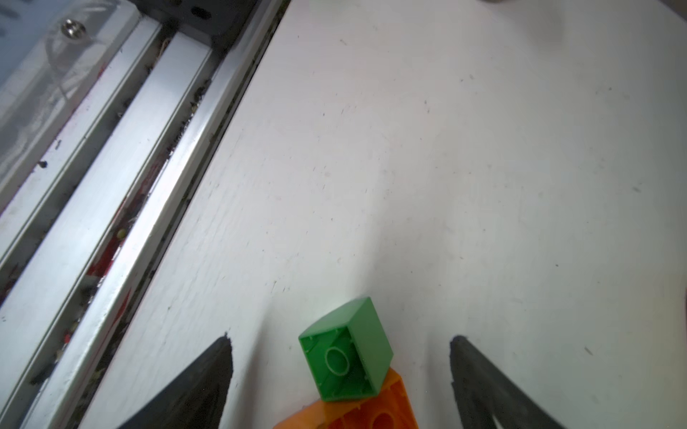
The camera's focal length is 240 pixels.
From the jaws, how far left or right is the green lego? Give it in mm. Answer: Right 2 mm
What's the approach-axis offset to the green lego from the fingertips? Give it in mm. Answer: 14 mm
